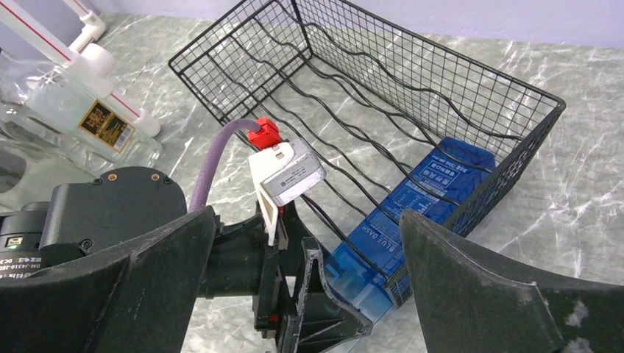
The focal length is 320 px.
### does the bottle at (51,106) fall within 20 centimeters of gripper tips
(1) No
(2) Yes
1

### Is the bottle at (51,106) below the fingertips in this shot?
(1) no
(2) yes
1

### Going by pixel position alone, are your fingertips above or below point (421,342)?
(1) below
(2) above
2

